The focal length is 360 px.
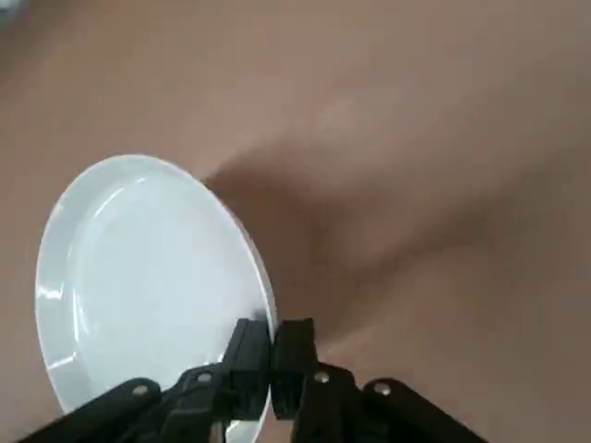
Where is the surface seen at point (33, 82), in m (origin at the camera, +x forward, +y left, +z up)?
(0.327, 0.244, 0.132)

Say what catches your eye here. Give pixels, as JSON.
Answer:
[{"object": "whitish gray plate", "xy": [149, 278]}]

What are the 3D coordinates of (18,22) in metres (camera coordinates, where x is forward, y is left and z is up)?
(0.320, 0.252, 0.183)

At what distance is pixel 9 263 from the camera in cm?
38.1

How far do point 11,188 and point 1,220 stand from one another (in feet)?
0.13

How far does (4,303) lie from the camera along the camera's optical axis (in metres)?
0.40

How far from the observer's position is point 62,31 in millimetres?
310

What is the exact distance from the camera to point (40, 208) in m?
0.35

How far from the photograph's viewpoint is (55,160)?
332 mm

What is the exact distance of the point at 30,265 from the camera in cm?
36.7

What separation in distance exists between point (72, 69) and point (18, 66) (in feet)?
0.21

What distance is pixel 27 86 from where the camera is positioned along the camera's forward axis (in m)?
0.33

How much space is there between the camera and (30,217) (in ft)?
1.17
